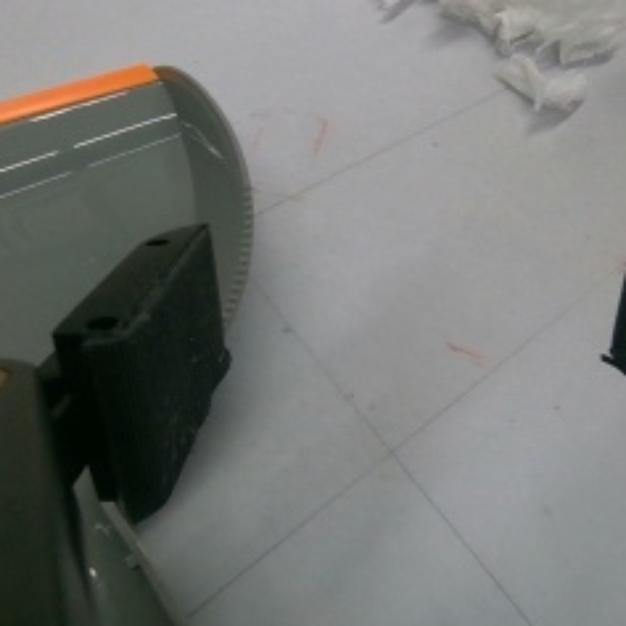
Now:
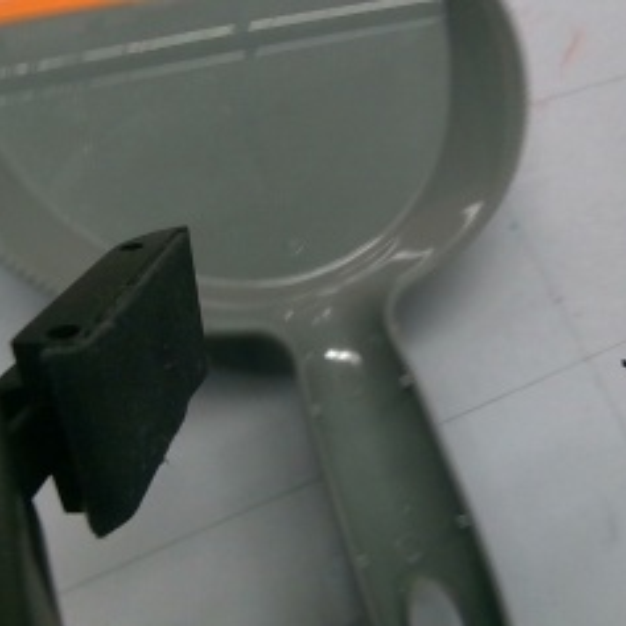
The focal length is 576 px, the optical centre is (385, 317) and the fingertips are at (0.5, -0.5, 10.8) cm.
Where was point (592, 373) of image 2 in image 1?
[400, 467]
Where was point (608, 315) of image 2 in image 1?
[406, 400]
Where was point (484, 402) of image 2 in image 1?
[283, 537]
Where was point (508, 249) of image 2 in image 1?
[284, 356]
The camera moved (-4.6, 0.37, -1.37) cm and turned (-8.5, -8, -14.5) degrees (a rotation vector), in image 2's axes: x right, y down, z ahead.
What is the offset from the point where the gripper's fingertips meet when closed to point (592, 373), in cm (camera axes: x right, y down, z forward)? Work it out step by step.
Same point in image 1: (400, 467)
Lens distortion: small
Corrected for the turn = (400, 467) rotated by (8.5, 8, 14.5) degrees = (452, 389)
Disparity in x = 452 − 592 = -140 px
Pixels from centre = 452 − 385 = 67 px
Depth = (focal length × move right − pixels from centre × move ahead) / disparity = (576 × (-4.6) − 67 × (-1.37)) / (-140) = (-2649.6 − (-91.79)) / (-140) = -2557.81 / (-140) = 18.3 cm
Right of the camera = (x − centre x) × depth / focal length = (592 − 385) × 18.3 / 576 = 6.6 cm
Down from the camera = (y − centre y) × depth / focal length = (373 − 317) × 18.3 / 576 = 1.8 cm
From the fingertips = (right, down, depth) − fingertips = (6.6, 1.8, 18.3) − (0.5, -0.5, 10.8) = (6.1, 2.3, 7.5) cm
Between the fingers? no
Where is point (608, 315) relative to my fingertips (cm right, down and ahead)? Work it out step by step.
Same point in image 1: (406, 400)
Lens distortion: small
Corrected for the turn = (406, 400) rotated by (8.5, 8, 14.5) degrees = (475, 328)
Disparity in x = 475 − 608 = -133 px
Pixels from centre = 475 − 385 = 90 px
Depth = (focal length × move right − pixels from centre × move ahead) / disparity = (576 × (-4.6) − 90 × (-1.37)) / (-133) = (-2649.6 − (-123.3)) / (-133) = -2526.3 / (-133) = 19.0 cm
Right of the camera = (x − centre x) × depth / focal length = (608 − 385) × 19.0 / 576 = 7.4 cm
Down from the camera = (y − centre y) × depth / focal length = (315 − 317) × 19.0 / 576 = -0.1 cm
From the fingertips = (right, down, depth) − fingertips = (7.4, -0.1, 19.0) − (0.5, -0.5, 10.8) = (6.9, 0.4, 8.2) cm
Between the fingers? no
